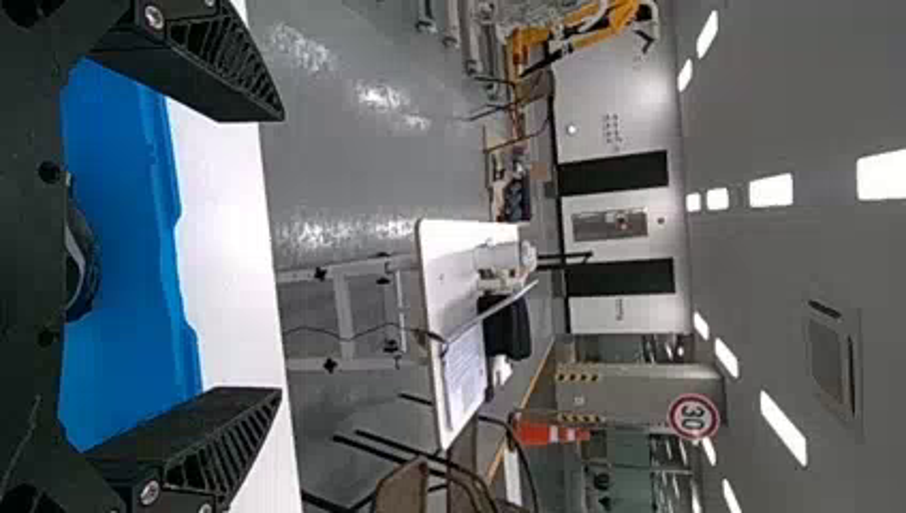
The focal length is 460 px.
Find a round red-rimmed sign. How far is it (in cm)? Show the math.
Location: (693, 415)
Endpoints: (669, 416), (719, 416)
Size in the image = 719 - 669 = 50 px
True size ~ 45.5 cm
Depth = focal length * true size / size in the image = 460 * 45.5 / 50 = 418.6 cm
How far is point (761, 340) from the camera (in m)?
5.153
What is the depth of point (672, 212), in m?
8.504
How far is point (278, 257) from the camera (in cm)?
173.4
